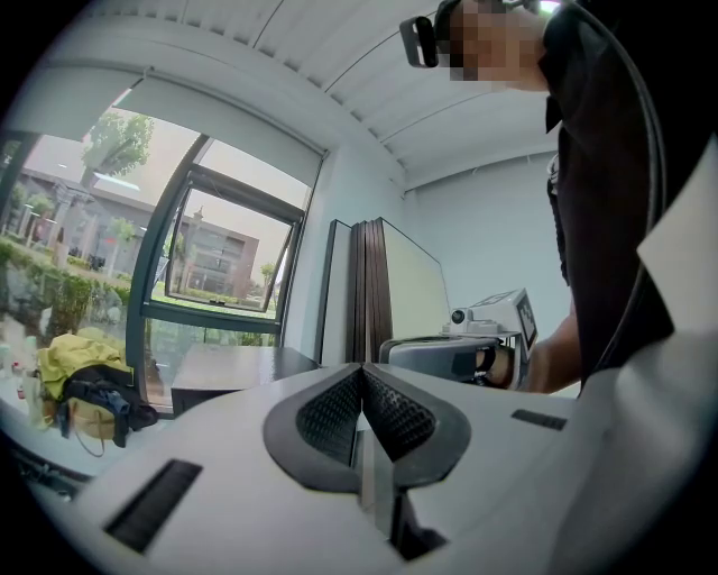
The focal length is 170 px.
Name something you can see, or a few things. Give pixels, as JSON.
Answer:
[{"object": "dark table", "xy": [224, 365]}]

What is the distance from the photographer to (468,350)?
117 millimetres

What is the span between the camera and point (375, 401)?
3.29 inches

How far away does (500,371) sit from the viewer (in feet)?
0.43

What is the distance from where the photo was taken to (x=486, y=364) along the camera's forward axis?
12.9 centimetres
